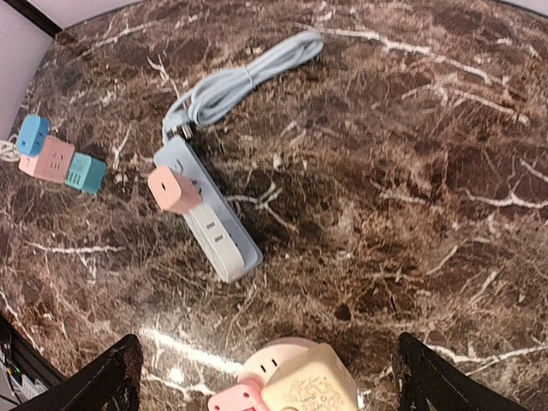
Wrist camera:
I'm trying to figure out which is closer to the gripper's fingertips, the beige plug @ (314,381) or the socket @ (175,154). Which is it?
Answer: The beige plug.
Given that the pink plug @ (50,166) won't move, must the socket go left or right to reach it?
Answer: Left.
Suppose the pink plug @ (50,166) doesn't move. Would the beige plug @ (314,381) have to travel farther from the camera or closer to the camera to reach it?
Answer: Farther.
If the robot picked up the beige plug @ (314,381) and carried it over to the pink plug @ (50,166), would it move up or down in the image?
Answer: Up.
